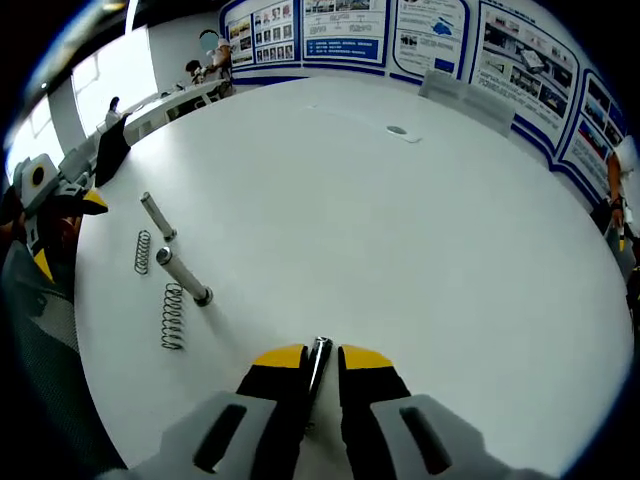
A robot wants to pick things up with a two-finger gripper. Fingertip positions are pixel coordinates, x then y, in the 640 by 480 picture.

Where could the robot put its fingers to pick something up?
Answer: [[180, 251], [195, 316]]

